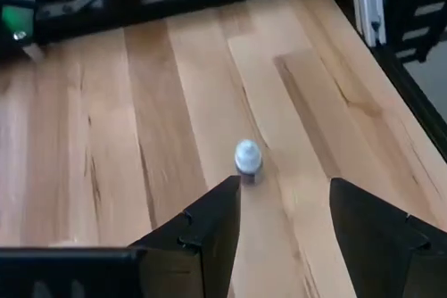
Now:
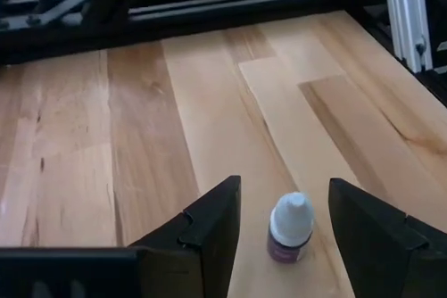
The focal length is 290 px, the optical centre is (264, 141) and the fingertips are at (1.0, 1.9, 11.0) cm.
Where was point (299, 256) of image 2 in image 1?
[256, 180]
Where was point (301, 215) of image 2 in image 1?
[252, 153]
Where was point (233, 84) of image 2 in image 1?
[222, 57]
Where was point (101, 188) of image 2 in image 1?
[130, 138]
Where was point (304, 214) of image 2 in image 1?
[254, 149]
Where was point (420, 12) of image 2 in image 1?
out of view
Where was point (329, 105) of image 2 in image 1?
[295, 75]
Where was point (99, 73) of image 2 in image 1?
[120, 49]
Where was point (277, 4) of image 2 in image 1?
out of view
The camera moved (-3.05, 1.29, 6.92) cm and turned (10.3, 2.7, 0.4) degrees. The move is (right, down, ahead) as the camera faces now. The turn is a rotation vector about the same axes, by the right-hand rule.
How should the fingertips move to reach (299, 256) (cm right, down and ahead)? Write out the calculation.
Same point in image 1: (256, 180)
Lens distortion: small
With the camera's turn undone = (256, 180) rotated by (-10.3, -2.7, -0.4) degrees = (242, 235)
Parallax in x = 242 - 299 = -57 px
Pixels from centre = 242 - 264 = -22 px
Depth = (focal length * move right - pixels from centre * move ahead) / parallax = (290 * (-3.05) - (-22) * 6.92) / (-57) = (-884.5 - (-152.24)) / (-57) = -732.26 / (-57) = 12.8 cm
Right of the camera = (x - centre x) * depth / focal length = (299 - 264) * 12.8 / 290 = 1.5 cm
Down from the camera = (y - centre y) * depth / focal length = (256 - 141) * 12.8 / 290 = 5.1 cm
Offset = (right, down, depth) - fingertips = (1.5, 5.1, 12.8) - (1.0, 1.9, 11.0) = (0.5, 3.2, 1.8) cm
If I closed now, would that point be between the fingertips? no
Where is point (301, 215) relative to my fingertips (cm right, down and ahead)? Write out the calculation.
Same point in image 1: (252, 153)
Lens distortion: small
With the camera's turn undone = (252, 153) rotated by (-10.3, -2.7, -0.4) degrees = (238, 206)
Parallax in x = 238 - 301 = -63 px
Pixels from centre = 238 - 264 = -26 px
Depth = (focal length * move right - pixels from centre * move ahead) / parallax = (290 * (-3.05) - (-26) * 6.92) / (-63) = (-884.5 - (-179.92)) / (-63) = -704.58 / (-63) = 11.2 cm
Right of the camera = (x - centre x) * depth / focal length = (301 - 264) * 11.2 / 290 = 1.4 cm
Down from the camera = (y - centre y) * depth / focal length = (215 - 141) * 11.2 / 290 = 2.9 cm
Offset = (right, down, depth) - fingertips = (1.4, 2.9, 11.2) - (1.0, 1.9, 11.0) = (0.4, 1.0, 0.2) cm
If I closed now, would that point be between the fingertips? yes
